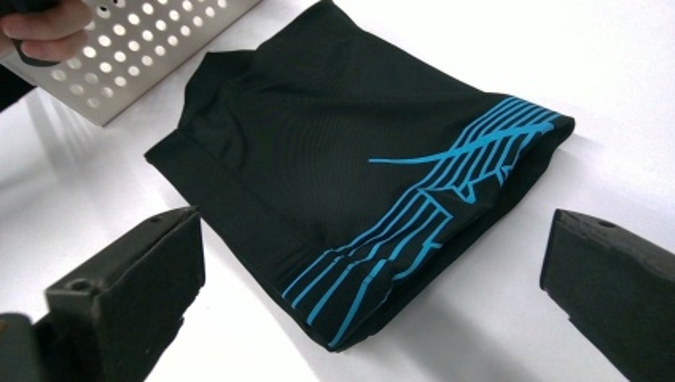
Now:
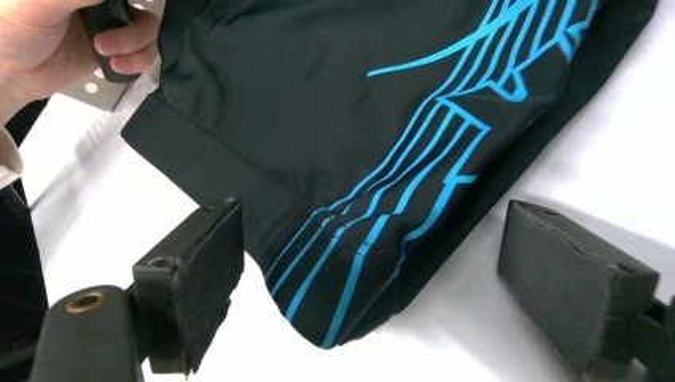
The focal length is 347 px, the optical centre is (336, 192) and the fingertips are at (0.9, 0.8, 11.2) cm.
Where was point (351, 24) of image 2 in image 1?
[362, 123]
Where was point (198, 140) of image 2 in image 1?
[222, 178]
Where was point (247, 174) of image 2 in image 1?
[263, 213]
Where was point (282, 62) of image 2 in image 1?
[303, 134]
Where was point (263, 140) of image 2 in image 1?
[278, 190]
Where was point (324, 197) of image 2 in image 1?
[332, 242]
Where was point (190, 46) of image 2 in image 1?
[223, 103]
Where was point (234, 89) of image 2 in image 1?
[257, 145]
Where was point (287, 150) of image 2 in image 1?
[299, 201]
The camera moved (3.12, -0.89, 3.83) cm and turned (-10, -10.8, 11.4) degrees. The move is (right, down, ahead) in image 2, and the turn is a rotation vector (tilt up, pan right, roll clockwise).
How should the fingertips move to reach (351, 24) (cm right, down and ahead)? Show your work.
Same point in image 1: (362, 123)
Lens distortion: small
With the camera's turn undone = (362, 123) rotated by (10, 10.8, -11.4) degrees = (411, 43)
Parallax in x = 411 - 351 = 60 px
Pixels from centre = 411 - 336 = 75 px
Depth = (focal length × move right - pixels from centre × move ahead) / parallax = (347 × 3.12 - 75 × 3.83) / 60 = (1082.64 - 287.25) / 60 = 795.39 / 60 = 13.3 cm
Right of the camera = (x - centre x) × depth / focal length = (351 - 336) × 13.3 / 347 = 0.6 cm
Down from the camera = (y - centre y) × depth / focal length = (24 - 192) × 13.3 / 347 = -6.4 cm
From the fingertips = (right, down, depth) - fingertips = (0.6, -6.4, 13.3) - (0.9, 0.8, 11.2) = (-0.3, -7.2, 2.1) cm
Is that point where the fingertips would close? no
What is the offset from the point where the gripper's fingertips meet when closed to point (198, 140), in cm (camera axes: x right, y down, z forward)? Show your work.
Same point in image 1: (222, 178)
Lens distortion: small
With the camera's turn undone = (222, 178) rotated by (10, 10.8, -11.4) degrees = (283, 135)
Parallax in x = 283 - 198 = 85 px
Pixels from centre = 283 - 336 = -53 px
Depth = (focal length × move right - pixels from centre × move ahead) / parallax = (347 × 3.12 - (-53) × 3.83) / 85 = (1082.64 - (-202.99)) / 85 = 1285.63 / 85 = 15.1 cm
Right of the camera = (x - centre x) × depth / focal length = (198 - 336) × 15.1 / 347 = -6.0 cm
Down from the camera = (y - centre y) × depth / focal length = (140 - 192) × 15.1 / 347 = -2.3 cm
From the fingertips = (right, down, depth) - fingertips = (-6.0, -2.3, 15.1) - (0.9, 0.8, 11.2) = (-6.9, -3.1, 3.9) cm
Is that point where the fingertips would close? no
